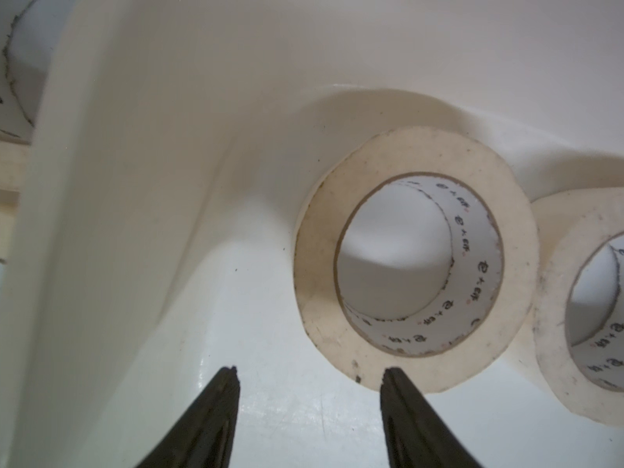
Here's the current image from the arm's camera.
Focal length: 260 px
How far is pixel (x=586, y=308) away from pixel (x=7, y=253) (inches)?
12.4 inches.
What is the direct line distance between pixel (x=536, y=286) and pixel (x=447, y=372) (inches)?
2.3 inches.
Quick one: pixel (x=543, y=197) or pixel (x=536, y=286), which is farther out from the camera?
Pixel (x=543, y=197).
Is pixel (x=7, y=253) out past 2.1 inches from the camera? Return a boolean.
True
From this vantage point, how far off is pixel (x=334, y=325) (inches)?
4.7 inches.
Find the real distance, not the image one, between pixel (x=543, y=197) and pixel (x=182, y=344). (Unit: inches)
8.9 inches.
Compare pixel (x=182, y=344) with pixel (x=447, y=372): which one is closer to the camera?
Pixel (x=447, y=372).
